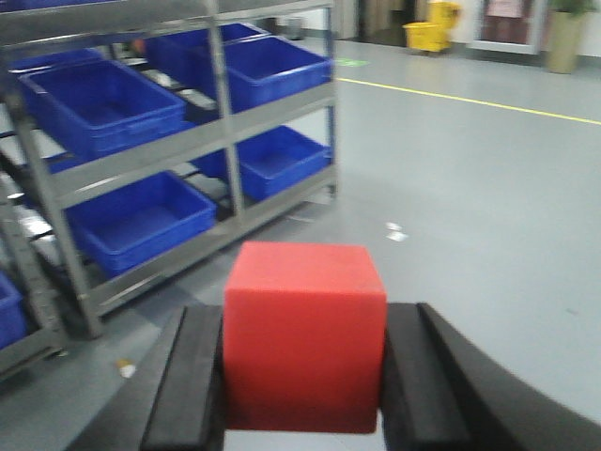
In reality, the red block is 1.3 inches wide.
